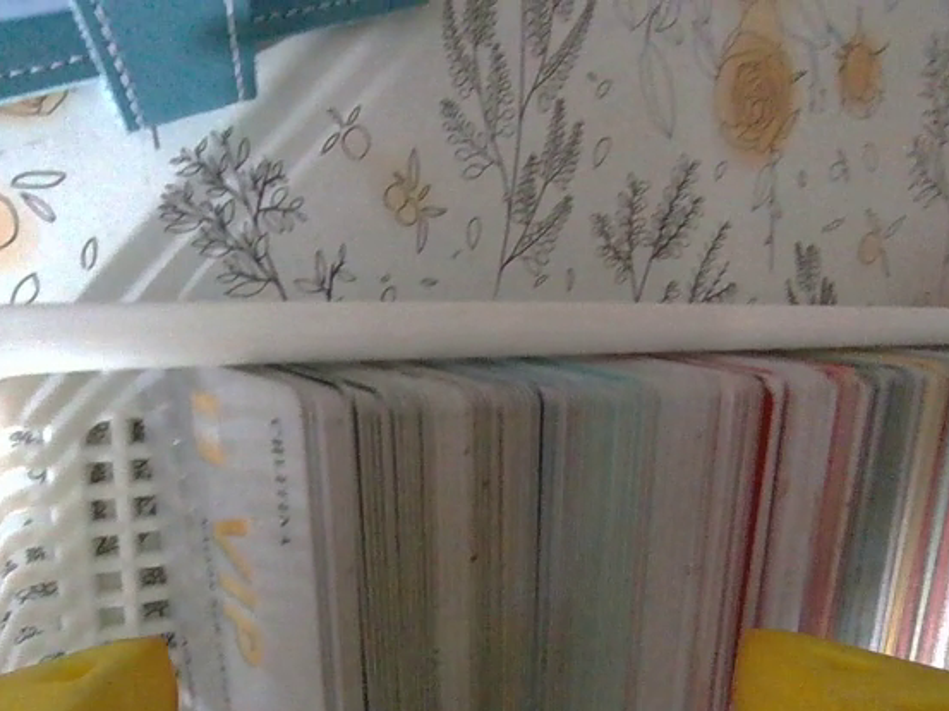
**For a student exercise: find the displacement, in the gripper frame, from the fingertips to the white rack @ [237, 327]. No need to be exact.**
left 3 centimetres, then up 4 centimetres, then forward 2 centimetres

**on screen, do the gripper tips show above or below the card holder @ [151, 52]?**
below

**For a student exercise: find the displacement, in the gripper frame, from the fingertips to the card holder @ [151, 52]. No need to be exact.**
left 5 centimetres, then up 8 centimetres, then forward 5 centimetres

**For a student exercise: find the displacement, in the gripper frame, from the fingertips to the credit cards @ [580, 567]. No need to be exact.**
right 2 centimetres, then up 1 centimetre, then forward 1 centimetre

